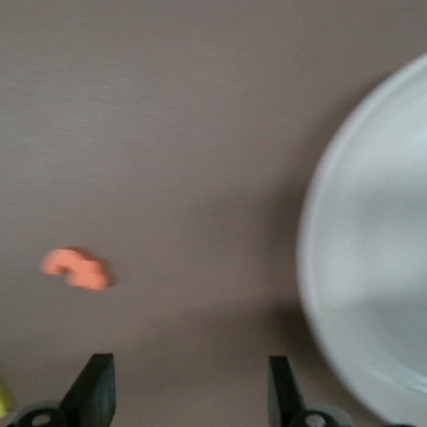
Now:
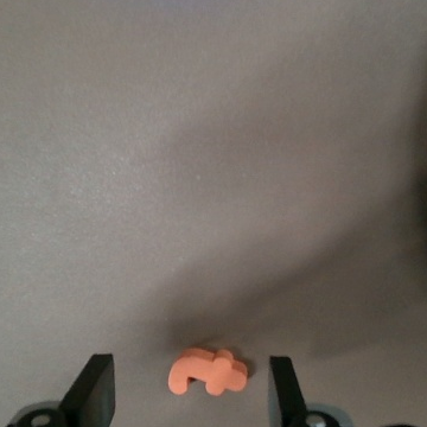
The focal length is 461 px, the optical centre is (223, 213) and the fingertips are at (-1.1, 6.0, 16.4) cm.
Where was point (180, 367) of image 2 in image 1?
[57, 254]
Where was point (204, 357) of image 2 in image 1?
[78, 255]
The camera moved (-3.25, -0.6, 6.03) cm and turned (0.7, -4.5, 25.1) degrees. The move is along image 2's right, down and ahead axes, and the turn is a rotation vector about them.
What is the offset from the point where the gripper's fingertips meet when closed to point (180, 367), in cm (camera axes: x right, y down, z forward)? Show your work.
In image 1: (57, 254)
Lens distortion: small
Without the rotation = (57, 254) rotated by (-0.7, 4.5, -25.1) degrees = (129, 316)
Parallax in x = 129 - 180 = -51 px
Pixels from centre = 129 - 223 = -94 px
Depth = (focal length · move right - pixels from centre · move ahead) / parallax = (461 · (-3.25) - (-94) · 6.03) / (-51) = (-1498.25 - (-566.82)) / (-51) = -931.43 / (-51) = 18.3 cm
Right of the camera = (x - centre x) · depth / focal length = (180 - 223) · 18.3 / 461 = -1.7 cm
Down from the camera = (y - centre y) · depth / focal length = (367 - 213) · 18.3 / 461 = 6.1 cm
From the fingertips = (right, down, depth) - fingertips = (-1.7, 6.1, 18.3) - (-1.1, 6.0, 16.4) = (-0.6, 0.1, 1.9) cm
If I closed now, would that point be between the fingertips? no
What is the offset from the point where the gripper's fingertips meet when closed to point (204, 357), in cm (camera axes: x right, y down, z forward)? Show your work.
In image 1: (78, 255)
Lens distortion: small
Without the rotation = (78, 255) rotated by (-0.7, 4.5, -25.1) degrees = (147, 309)
Parallax in x = 147 - 204 = -57 px
Pixels from centre = 147 - 223 = -76 px
Depth = (focal length · move right - pixels from centre · move ahead) / parallax = (461 · (-3.25) - (-76) · 6.03) / (-57) = (-1498.25 - (-458.28)) / (-57) = -1039.97 / (-57) = 18.2 cm
Right of the camera = (x - centre x) · depth / focal length = (204 - 223) · 18.2 / 461 = -0.8 cm
Down from the camera = (y - centre y) · depth / focal length = (357 - 213) · 18.2 / 461 = 5.7 cm
From the fingertips = (right, down, depth) - fingertips = (-0.8, 5.7, 18.2) - (-1.1, 6.0, 16.4) = (0.3, -0.3, 1.8) cm
If I closed now, would that point be between the fingertips? no
